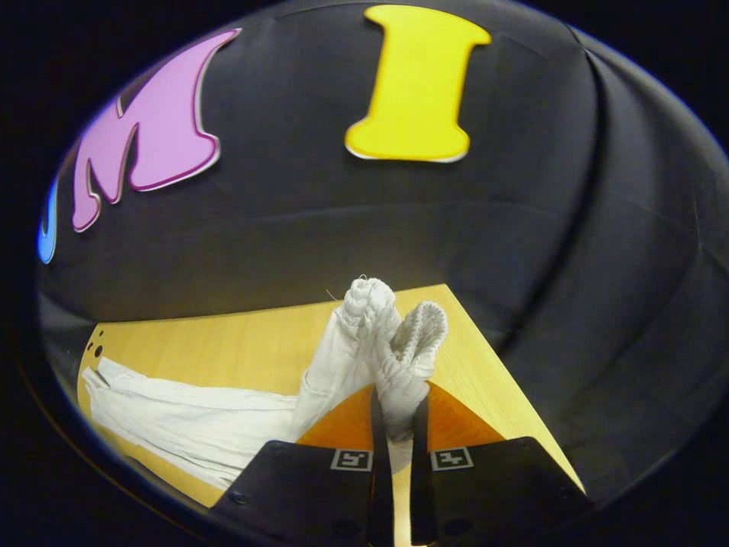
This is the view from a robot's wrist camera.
- the spot at (346, 103) range from camera: 0.22 m
- the spot at (579, 194) observed depth: 0.36 m
- distance the spot at (296, 133) to the spot at (519, 416): 0.52 m
- closest to lens, the spot at (519, 416) or the spot at (506, 154): the spot at (519, 416)
